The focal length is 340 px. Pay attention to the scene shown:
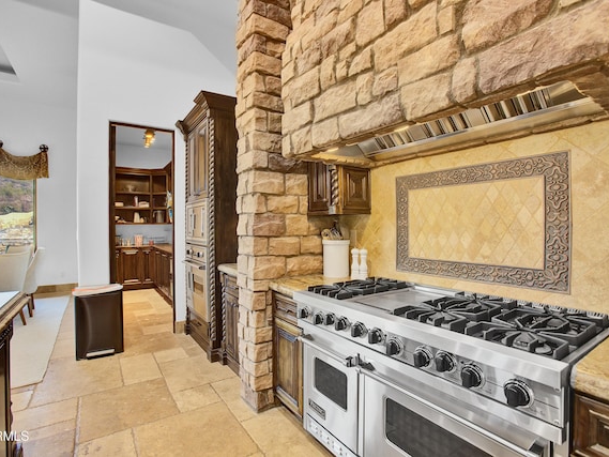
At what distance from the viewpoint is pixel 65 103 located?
620 cm

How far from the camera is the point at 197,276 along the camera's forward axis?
3.58 m

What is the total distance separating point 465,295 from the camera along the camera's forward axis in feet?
6.12

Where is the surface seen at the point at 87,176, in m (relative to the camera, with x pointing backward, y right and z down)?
(-3.88, -2.53, -0.61)

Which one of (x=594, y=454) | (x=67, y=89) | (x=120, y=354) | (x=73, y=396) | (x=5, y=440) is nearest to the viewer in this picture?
(x=594, y=454)

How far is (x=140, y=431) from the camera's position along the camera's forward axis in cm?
213

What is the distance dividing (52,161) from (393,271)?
6897mm

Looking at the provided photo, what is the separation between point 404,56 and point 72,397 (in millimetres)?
3183

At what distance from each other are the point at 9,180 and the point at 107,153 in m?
3.79

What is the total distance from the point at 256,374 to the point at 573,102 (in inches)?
90.3

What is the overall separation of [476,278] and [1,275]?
4.81 meters

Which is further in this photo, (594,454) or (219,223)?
(219,223)

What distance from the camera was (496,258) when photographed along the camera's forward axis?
70.9 inches

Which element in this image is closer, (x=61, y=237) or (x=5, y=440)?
(x=5, y=440)

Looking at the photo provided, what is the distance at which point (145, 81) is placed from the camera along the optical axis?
159 inches

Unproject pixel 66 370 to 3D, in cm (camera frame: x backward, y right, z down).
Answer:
(-302, -216, 129)

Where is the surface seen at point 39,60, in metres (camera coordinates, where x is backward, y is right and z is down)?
(-4.51, -3.61, -2.28)

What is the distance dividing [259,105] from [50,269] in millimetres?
6281

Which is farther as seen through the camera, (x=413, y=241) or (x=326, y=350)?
(x=413, y=241)

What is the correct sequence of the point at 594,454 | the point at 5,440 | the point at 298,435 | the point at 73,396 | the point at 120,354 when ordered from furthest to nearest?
the point at 120,354, the point at 73,396, the point at 298,435, the point at 5,440, the point at 594,454

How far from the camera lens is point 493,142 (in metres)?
1.80

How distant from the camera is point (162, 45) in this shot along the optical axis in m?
3.53

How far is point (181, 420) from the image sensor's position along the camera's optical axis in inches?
89.2
